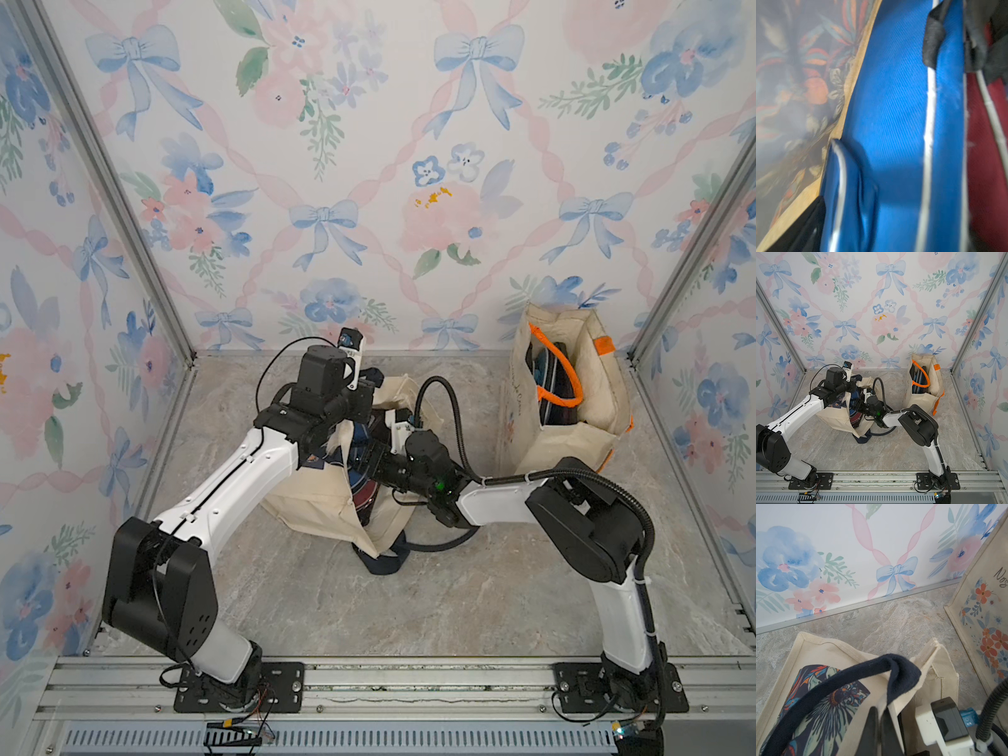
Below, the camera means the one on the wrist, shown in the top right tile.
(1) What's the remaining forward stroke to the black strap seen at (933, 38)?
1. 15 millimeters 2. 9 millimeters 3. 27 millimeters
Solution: 3
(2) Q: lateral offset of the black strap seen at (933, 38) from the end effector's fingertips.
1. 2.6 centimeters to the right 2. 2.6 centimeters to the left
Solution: 1
